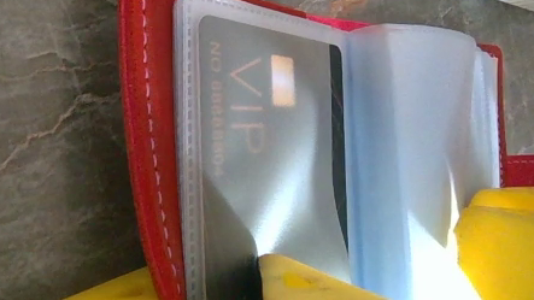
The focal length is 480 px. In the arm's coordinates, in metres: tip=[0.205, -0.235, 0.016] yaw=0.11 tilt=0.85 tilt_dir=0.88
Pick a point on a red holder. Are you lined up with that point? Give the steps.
Red holder: at (146, 119)
Where the gripper would land if lowered vertically: (220, 283)
Offset right in the image ~ -0.022 m
Offset up in the image ~ 0.032 m
Image right, in the arm's axes = (cos(yaw), sin(yaw)) = (cos(0.11), sin(0.11)) = (0.994, 0.110)
Image up, in the arm's axes = (-sin(yaw), cos(yaw)) = (-0.110, 0.994)
Move = offset right * image right + offset up * image up = -0.022 * (0.994, 0.110) + 0.032 * (-0.110, 0.994) = (-0.025, 0.029) m
Target = tip + move = (0.205, -0.235) + (-0.025, 0.029) = (0.180, -0.206) m
Distance to move = sqrt((-0.025)**2 + 0.029**2) = 0.038 m
Lined up (within 0.02 m)? 0.038 >= 0.02, so no
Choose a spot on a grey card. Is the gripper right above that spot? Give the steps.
Grey card: at (257, 131)
Where the gripper would land if lowered vertically: (220, 283)
Offset right in the image ~ 0.005 m
Offset up in the image ~ 0.030 m
Image right, in the arm's axes = (cos(yaw), sin(yaw)) = (cos(0.11), sin(0.11)) = (0.994, 0.110)
Image up, in the arm's axes = (-sin(yaw), cos(yaw)) = (-0.110, 0.994)
Move = offset right * image right + offset up * image up = 0.005 * (0.994, 0.110) + 0.030 * (-0.110, 0.994) = (0.002, 0.030) m
Target = tip + move = (0.205, -0.235) + (0.002, 0.030) = (0.207, -0.205) m
Distance to move = sqrt(0.002**2 + 0.030**2) = 0.030 m
Lined up (within 0.02 m)? 0.030 >= 0.02, so no
